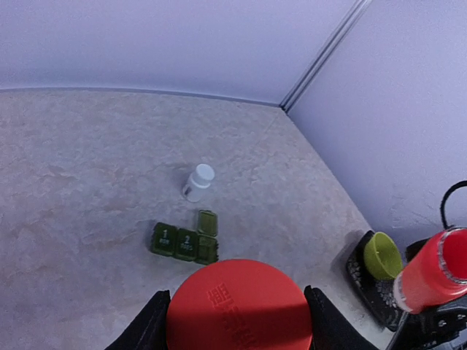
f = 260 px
Please tell me how long the small white bottle is. Report lengths in centimetres. Number only.

6.3

For my lab report, what is the width of the small white bottle? Report lengths in centimetres. Number only.

3.1

What distance is the lime-green bowl from the camera at? Report lengths in centimetres. Number only.

43.5

I'd like the distance from the camera to the small white bottle. Report lengths in centimetres. Number only.

36.5

